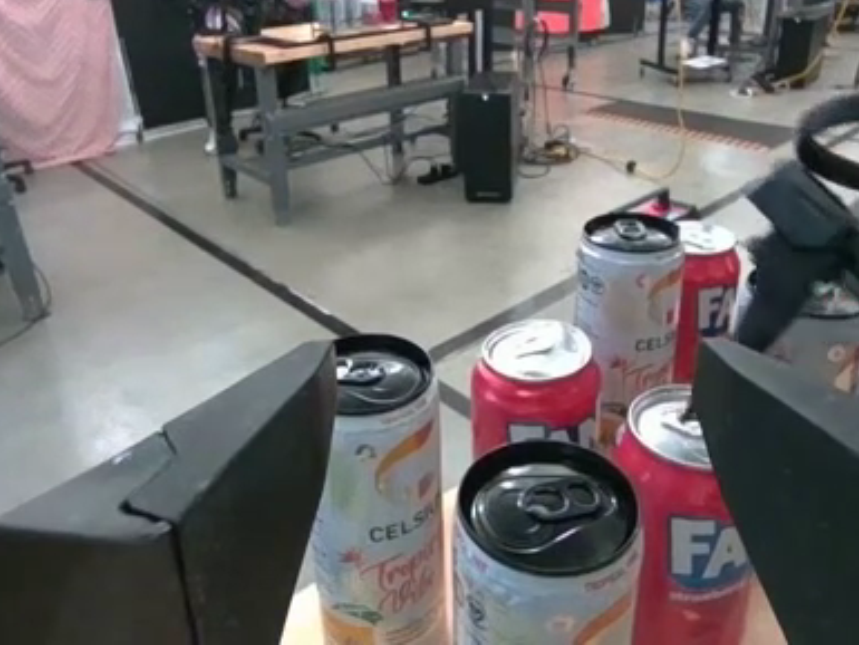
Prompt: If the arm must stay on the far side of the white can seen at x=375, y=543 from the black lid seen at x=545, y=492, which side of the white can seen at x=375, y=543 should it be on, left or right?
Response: Left.

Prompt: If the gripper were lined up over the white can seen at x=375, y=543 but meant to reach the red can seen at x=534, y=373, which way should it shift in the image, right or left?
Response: Right.

